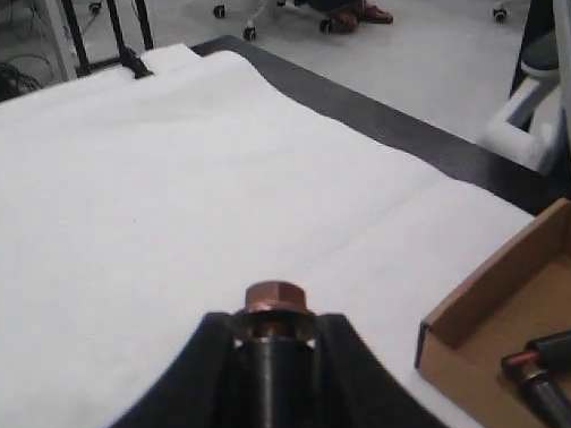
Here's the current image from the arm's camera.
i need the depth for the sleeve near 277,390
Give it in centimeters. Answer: Depth: 10 centimeters.
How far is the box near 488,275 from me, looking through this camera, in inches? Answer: 13 inches.
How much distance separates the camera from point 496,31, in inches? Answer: Approximately 103 inches.
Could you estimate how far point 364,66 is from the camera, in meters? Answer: About 2.37 meters.
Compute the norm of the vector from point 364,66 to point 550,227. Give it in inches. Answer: Around 83 inches, point to point.
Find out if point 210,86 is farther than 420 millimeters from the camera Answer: yes
